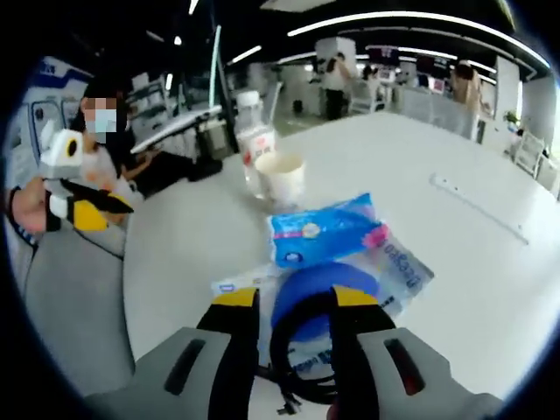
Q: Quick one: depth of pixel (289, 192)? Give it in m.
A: 0.234 m
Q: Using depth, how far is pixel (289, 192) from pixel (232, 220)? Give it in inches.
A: 4.2 in
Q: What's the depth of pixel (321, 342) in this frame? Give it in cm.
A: 12.8 cm
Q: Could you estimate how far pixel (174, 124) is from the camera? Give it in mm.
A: 363 mm
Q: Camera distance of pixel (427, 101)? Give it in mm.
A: 644 mm
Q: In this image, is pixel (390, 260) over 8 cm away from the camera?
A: Yes
